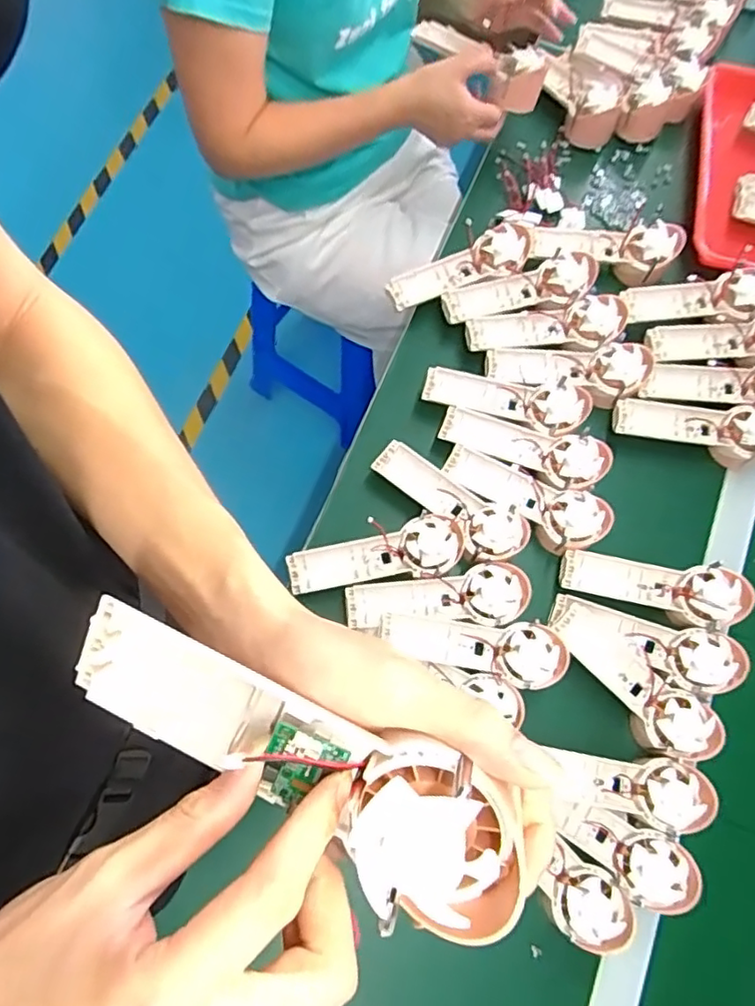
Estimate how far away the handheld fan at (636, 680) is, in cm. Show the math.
Edge pixels: (550, 615), (717, 755)
Physical span ≈ 20.6 cm
Span in pixels = √((717 − 550)² + (755 − 615)²) = 218 px
Focal length ≈ 610 px
Distance from the camera = focal length × physical span ÷ span in pixels = 610 × 20.6 ÷ 218 = 57.6 cm
